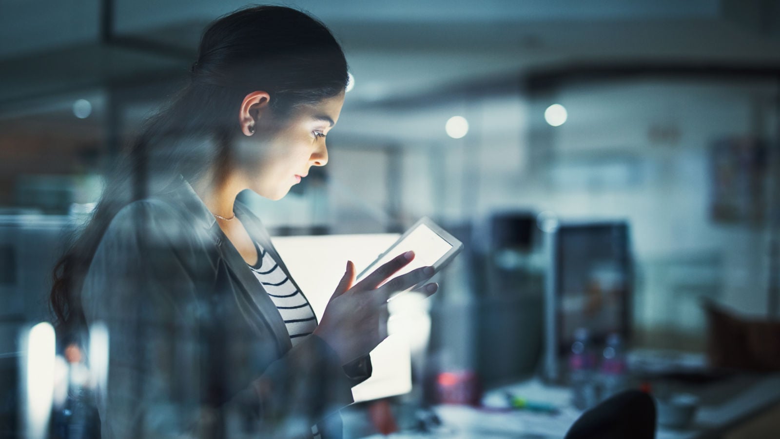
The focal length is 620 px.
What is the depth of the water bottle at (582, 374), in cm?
188.6
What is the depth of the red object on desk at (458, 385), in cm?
159.6
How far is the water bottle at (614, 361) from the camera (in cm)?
200.8
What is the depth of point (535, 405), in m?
1.58
